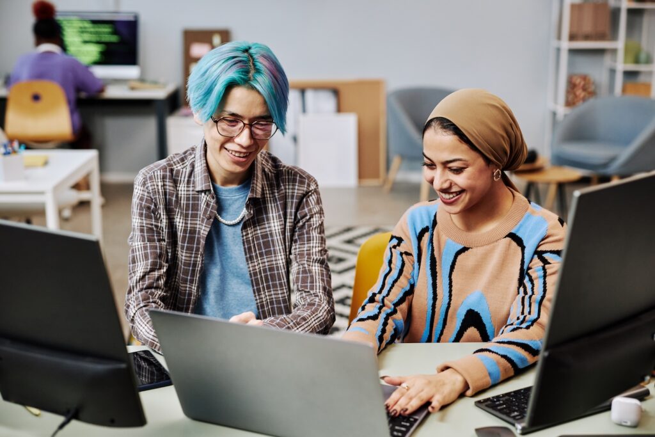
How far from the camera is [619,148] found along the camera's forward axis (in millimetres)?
4898

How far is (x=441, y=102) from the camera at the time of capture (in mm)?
1616

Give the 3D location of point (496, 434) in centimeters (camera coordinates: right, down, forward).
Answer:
(26, 34, 118)

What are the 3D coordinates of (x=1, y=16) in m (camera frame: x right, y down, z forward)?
(-2.50, -1.55, 5.81)

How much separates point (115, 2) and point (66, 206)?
2.61m

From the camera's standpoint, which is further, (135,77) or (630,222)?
(135,77)

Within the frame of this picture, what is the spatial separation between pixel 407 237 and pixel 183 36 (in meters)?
4.55

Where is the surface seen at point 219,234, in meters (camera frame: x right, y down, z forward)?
(-0.26, 0.04, 1.81)

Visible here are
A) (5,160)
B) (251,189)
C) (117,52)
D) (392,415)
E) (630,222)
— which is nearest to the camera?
(630,222)

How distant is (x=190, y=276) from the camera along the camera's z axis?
1.79 m

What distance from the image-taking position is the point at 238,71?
1.60 metres

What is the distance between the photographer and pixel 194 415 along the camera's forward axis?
1236 millimetres

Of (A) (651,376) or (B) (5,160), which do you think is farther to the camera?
(B) (5,160)

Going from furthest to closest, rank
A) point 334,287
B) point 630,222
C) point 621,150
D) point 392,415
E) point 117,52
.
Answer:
1. point 117,52
2. point 621,150
3. point 334,287
4. point 392,415
5. point 630,222

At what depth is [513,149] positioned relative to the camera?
5.24 ft

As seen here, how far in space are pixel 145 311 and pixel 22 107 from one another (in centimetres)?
368

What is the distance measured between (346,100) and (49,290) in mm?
5019

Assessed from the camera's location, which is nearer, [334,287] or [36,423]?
[36,423]

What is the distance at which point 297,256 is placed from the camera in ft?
5.90

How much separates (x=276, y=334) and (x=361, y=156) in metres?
4.99

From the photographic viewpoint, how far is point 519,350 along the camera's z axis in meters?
1.43

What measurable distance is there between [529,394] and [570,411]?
0.89 feet

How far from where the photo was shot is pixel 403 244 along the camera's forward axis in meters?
1.70
